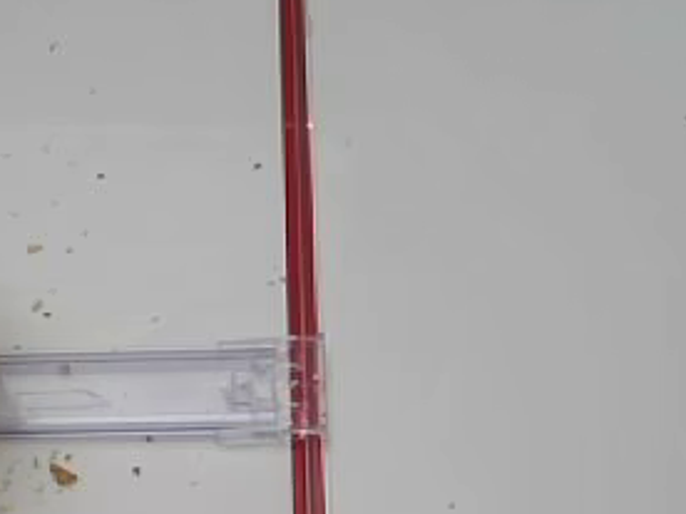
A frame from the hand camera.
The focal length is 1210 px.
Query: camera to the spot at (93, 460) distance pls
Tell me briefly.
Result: The camera sees the spot at (93, 460) at a depth of 38.5 cm.
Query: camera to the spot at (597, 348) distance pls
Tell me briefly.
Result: The camera sees the spot at (597, 348) at a depth of 42.3 cm.
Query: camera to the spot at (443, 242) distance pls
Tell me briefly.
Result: The camera sees the spot at (443, 242) at a depth of 45.3 cm.
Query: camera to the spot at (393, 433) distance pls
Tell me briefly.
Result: The camera sees the spot at (393, 433) at a depth of 39.7 cm.
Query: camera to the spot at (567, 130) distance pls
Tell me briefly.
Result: The camera sees the spot at (567, 130) at a depth of 49.5 cm.
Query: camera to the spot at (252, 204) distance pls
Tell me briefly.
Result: The camera sees the spot at (252, 204) at a depth of 46.4 cm.
